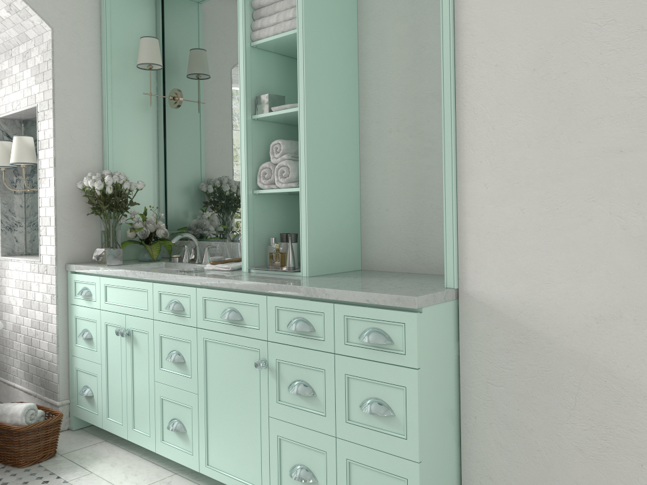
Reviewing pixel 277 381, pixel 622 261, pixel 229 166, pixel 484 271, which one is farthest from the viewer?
pixel 229 166

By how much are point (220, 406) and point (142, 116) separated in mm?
2401

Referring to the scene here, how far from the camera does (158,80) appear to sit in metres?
4.47

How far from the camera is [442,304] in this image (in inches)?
93.1

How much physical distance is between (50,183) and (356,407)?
2.77 m

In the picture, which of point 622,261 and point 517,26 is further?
point 517,26

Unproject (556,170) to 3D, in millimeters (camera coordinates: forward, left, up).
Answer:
(2155, -851, 262)

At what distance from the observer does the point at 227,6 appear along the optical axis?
3.93 meters

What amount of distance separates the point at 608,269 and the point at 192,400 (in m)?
2.14

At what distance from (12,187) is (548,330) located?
4.17 m

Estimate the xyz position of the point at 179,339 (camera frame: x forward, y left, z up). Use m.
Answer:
(3.22, 0.78, -0.52)

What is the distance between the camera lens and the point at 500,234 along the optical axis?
90.9 inches

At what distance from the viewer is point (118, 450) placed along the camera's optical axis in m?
3.73

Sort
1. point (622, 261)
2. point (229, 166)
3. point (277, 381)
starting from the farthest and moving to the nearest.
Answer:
point (229, 166) > point (277, 381) > point (622, 261)

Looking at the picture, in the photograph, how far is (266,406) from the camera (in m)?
2.79

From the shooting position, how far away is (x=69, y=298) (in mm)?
4051

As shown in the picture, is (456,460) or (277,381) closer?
(456,460)

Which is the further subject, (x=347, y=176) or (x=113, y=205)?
(x=113, y=205)

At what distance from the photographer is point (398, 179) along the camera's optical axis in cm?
311

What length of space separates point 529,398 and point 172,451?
200 centimetres

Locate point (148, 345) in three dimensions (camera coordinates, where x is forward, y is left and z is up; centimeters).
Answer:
(342, 101, -59)

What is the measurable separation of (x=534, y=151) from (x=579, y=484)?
3.98 feet

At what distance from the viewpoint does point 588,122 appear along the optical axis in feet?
6.80
